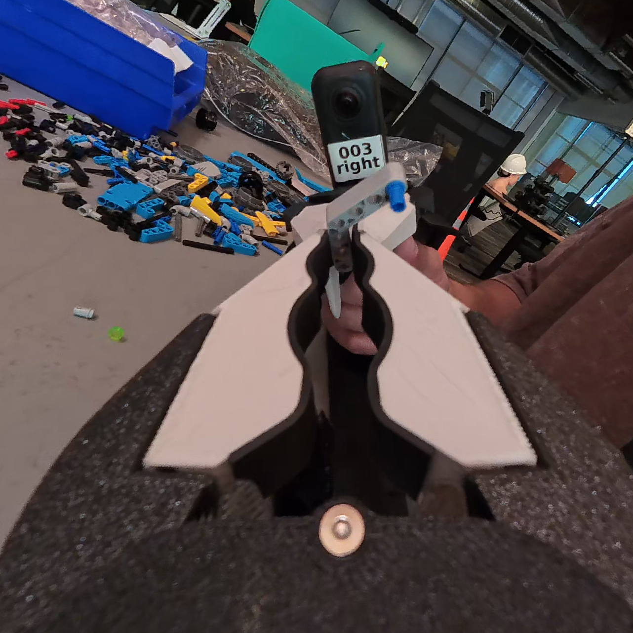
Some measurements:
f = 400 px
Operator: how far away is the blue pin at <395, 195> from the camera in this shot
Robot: 0.113 m
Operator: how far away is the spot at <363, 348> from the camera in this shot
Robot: 0.278 m
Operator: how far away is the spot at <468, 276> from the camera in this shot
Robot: 3.363 m
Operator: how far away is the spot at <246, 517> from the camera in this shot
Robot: 0.060 m
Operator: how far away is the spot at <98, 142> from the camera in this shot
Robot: 0.398 m
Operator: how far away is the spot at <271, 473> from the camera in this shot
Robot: 0.074 m
